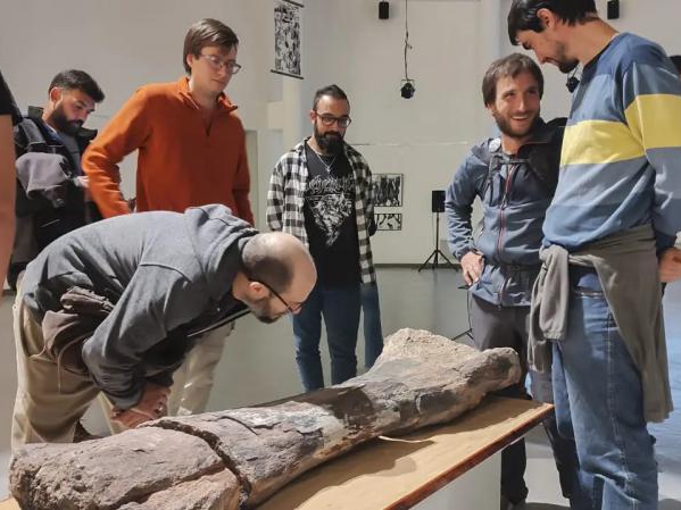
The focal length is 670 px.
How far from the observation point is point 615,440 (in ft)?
5.68

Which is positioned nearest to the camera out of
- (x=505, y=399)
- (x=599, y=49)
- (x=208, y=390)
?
(x=599, y=49)

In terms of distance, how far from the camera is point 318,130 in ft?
9.98

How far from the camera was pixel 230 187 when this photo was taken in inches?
104

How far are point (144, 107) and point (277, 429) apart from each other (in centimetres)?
139

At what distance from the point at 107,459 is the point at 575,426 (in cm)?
119

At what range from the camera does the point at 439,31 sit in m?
9.10

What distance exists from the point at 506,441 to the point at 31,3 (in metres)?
6.35

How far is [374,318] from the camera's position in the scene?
3.24 metres

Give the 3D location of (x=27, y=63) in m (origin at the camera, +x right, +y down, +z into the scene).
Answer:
(-2.95, -1.81, 6.35)

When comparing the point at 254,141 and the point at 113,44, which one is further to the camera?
the point at 254,141

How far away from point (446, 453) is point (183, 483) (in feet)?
2.27

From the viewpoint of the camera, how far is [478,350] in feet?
7.62

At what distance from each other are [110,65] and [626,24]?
632 cm

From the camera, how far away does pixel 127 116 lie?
240cm

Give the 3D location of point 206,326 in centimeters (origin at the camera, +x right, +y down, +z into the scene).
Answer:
(-37, 20, 186)

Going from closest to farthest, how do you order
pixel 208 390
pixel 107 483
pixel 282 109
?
pixel 107 483
pixel 208 390
pixel 282 109

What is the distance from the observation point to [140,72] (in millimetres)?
7357

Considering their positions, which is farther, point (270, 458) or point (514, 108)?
point (514, 108)

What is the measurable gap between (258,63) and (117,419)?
24.7 feet

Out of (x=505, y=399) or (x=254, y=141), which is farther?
(x=254, y=141)

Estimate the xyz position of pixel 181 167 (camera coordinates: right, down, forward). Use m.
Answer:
(-0.58, -0.32, 2.44)

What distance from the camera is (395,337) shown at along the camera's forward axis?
2360 millimetres
